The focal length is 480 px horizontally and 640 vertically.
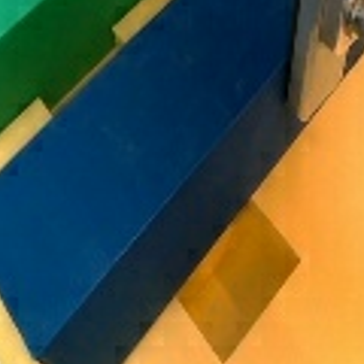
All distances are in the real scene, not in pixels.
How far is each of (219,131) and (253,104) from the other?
11 mm

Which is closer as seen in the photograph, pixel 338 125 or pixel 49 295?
pixel 49 295

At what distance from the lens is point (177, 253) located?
128mm

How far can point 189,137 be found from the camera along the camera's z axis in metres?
0.12

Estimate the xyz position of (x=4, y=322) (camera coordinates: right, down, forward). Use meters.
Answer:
(-0.052, 0.031, 0.149)

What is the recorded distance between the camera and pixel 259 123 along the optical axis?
0.13 meters

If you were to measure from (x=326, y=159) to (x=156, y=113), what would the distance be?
0.06 metres

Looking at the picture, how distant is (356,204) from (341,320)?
1.11 inches

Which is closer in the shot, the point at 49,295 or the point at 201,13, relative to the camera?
the point at 49,295

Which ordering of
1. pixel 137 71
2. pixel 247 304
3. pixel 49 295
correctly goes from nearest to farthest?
1. pixel 49 295
2. pixel 137 71
3. pixel 247 304

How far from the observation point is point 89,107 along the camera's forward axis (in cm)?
12.3

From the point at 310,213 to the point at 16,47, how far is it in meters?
0.10

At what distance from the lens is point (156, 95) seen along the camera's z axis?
12.3 cm

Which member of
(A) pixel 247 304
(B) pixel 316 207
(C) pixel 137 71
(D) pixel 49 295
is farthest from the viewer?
(A) pixel 247 304

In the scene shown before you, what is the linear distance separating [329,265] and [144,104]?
67 mm

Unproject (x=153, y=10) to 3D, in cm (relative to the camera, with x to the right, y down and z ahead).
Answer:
(-1.1, -5.0, 18.2)

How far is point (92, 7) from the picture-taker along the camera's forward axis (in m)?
0.17

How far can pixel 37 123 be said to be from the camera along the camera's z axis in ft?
0.56

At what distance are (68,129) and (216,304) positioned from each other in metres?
0.08

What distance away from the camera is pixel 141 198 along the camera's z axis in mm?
112

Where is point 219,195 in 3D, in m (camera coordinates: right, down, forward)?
(0.010, 0.003, 0.130)

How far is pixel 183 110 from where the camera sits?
12.1cm
